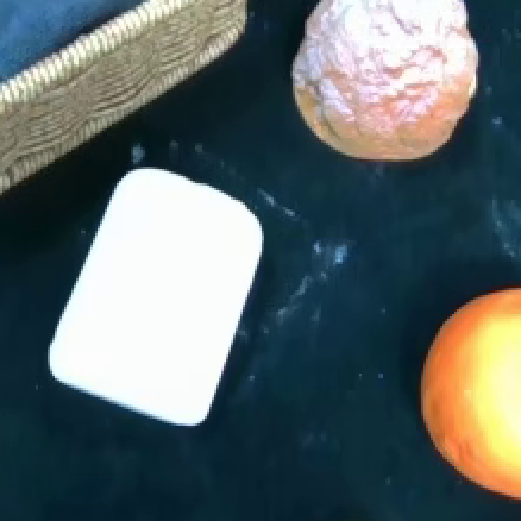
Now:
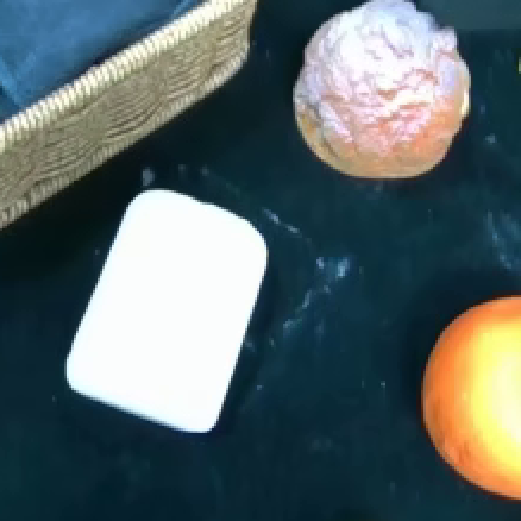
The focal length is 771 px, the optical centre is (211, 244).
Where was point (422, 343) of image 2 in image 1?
[422, 335]
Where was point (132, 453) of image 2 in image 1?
[117, 445]
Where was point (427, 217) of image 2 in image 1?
[429, 202]
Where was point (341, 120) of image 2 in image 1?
[343, 98]
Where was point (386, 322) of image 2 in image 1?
[385, 311]
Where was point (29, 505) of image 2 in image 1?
[8, 500]
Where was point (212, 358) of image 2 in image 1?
[204, 347]
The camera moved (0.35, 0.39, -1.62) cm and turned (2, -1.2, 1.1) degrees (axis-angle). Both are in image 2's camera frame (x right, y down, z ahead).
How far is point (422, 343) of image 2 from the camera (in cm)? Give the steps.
Match in image 1: (422, 335)
Lens distortion: small
With the camera's turn undone = (422, 335) rotated by (-2, 1.2, -1.1) degrees = (442, 359)
Shift in x = 442 − 422 = 20 px
Pixels from centre = 442 − 211 = 231 px
Depth = (focal length × move right − pixels from centre × move ahead) / shift = (771 × 0.35 − 231 × (-1.62)) / 20 = (269.85 − (-374.22)) / 20 = 644.07 / 20 = 32.2 cm
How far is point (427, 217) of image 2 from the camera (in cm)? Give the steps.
Match in image 1: (429, 202)
Lens distortion: small
With the camera's turn undone = (429, 202) rotated by (-2, 1.2, -1.1) degrees = (446, 224)
Shift in x = 446 − 427 = 19 px
Pixels from centre = 446 − 211 = 235 px
Depth = (focal length × move right − pixels from centre × move ahead) / shift = (771 × 0.35 − 235 × (-1.62)) / 19 = (269.85 − (-380.7)) / 19 = 650.55 / 19 = 34.2 cm
